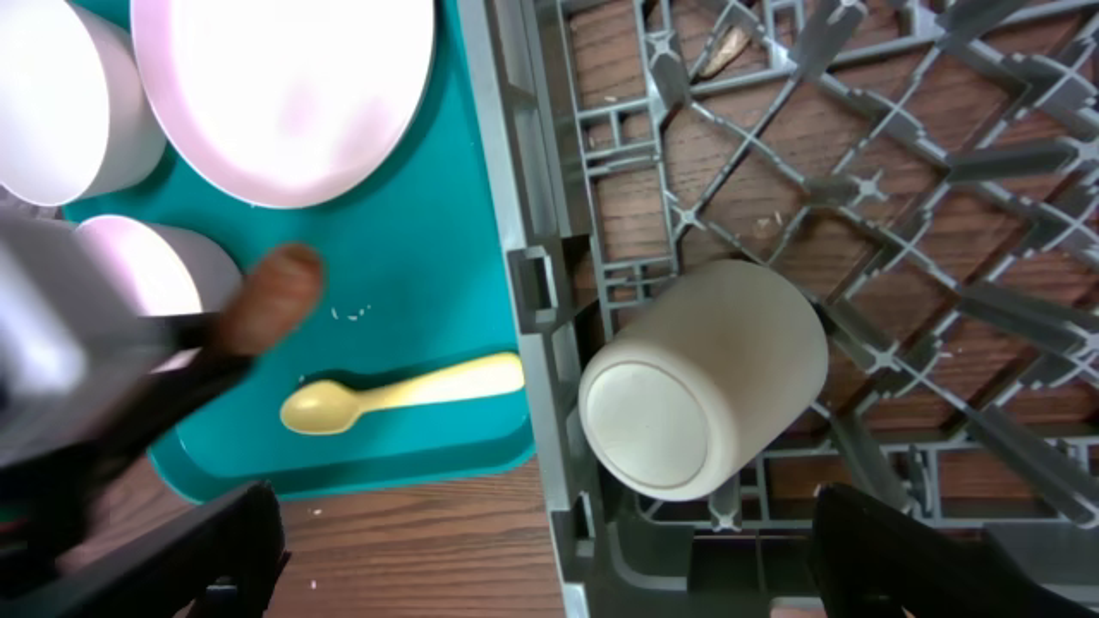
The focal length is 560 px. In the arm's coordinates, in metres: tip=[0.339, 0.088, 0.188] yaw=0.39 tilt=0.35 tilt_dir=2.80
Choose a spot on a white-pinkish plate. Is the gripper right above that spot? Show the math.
White-pinkish plate: pixel (284, 79)
Going straight down, the gripper lands at: (617, 365)
Error right in the picture ~ -0.206 m
Error up in the picture ~ 0.117 m
Picture right, in the arm's axes = (cos(yaw), sin(yaw)) = (cos(0.39), sin(0.39)) = (0.925, 0.380)
Picture up, in the arm's axes = (-sin(yaw), cos(yaw)) = (-0.380, 0.925)
Move = error right * picture right + error up * picture up = -0.206 * (0.925, 0.380) + 0.117 * (-0.380, 0.925) = (-0.235, 0.030) m
Target = tip + move = (0.339, 0.088) + (-0.235, 0.030) = (0.104, 0.118) m
Distance to move = sqrt((-0.235)**2 + 0.030**2) = 0.237 m
Lined up (within 0.02 m)? 0.237 >= 0.02, so no
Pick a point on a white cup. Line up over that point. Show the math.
White cup: pixel (704, 378)
Going straight down, the gripper lands at: (617, 365)
Error right in the picture ~ 0.026 m
Error up in the picture ~ 0.001 m
Picture right, in the arm's axes = (cos(yaw), sin(yaw)) = (cos(0.39), sin(0.39)) = (0.925, 0.380)
Picture up, in the arm's axes = (-sin(yaw), cos(yaw)) = (-0.380, 0.925)
Move = error right * picture right + error up * picture up = 0.026 * (0.925, 0.380) + 0.001 * (-0.380, 0.925) = (0.024, 0.011) m
Target = tip + move = (0.339, 0.088) + (0.024, 0.011) = (0.363, 0.099) m
Distance to move = sqrt(0.024**2 + 0.011**2) = 0.026 m
Lined up to begin with (within 0.02 m)? 0.026 >= 0.02, so no
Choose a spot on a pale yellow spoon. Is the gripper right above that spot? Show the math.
Pale yellow spoon: pixel (327, 405)
Going straight down, the gripper lands at: (617, 365)
Error right in the picture ~ -0.186 m
Error up in the picture ~ -0.071 m
Picture right, in the arm's axes = (cos(yaw), sin(yaw)) = (cos(0.39), sin(0.39)) = (0.925, 0.380)
Picture up, in the arm's axes = (-sin(yaw), cos(yaw)) = (-0.380, 0.925)
Move = error right * picture right + error up * picture up = -0.186 * (0.925, 0.380) + (-0.071) * (-0.380, 0.925) = (-0.145, -0.136) m
Target = tip + move = (0.339, 0.088) + (-0.145, -0.136) = (0.194, -0.048) m
Distance to move = sqrt((-0.145)**2 + (-0.136)**2) = 0.199 m
Lined up (within 0.02 m)? 0.199 >= 0.02, so no
